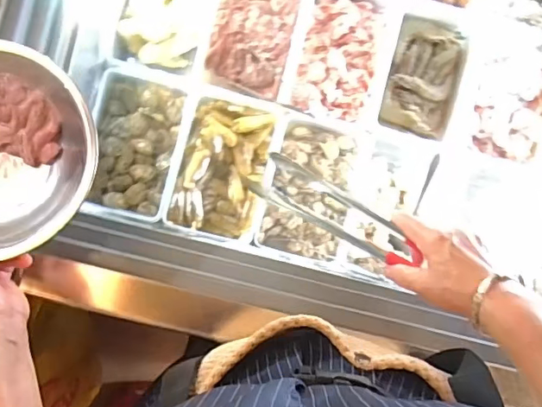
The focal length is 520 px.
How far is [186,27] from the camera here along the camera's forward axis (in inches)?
28.42

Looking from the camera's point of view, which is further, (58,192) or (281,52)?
(281,52)

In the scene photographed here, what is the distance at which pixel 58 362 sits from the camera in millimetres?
817

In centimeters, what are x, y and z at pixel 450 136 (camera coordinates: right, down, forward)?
(25.7, -9.7, 75.5)

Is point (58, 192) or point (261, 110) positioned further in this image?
point (261, 110)

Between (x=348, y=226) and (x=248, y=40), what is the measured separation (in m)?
0.30

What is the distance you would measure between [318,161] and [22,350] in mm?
464

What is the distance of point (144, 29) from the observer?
0.70m

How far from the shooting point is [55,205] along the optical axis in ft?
1.33

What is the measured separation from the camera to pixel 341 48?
727 mm

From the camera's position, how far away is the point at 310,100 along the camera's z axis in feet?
2.35

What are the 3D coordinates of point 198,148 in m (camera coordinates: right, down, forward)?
(-0.099, -0.075, 0.698)

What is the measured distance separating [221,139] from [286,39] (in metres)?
0.18

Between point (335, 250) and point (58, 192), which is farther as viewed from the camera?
point (335, 250)

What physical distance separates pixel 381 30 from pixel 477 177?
0.26 meters

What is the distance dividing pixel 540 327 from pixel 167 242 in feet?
1.14

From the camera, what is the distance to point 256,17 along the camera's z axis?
73.9 cm

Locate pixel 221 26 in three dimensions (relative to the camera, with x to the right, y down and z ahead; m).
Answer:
(-0.072, -0.251, 0.734)

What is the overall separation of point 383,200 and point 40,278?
455mm

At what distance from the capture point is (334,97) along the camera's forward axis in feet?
2.35

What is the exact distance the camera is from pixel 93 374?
96.7cm
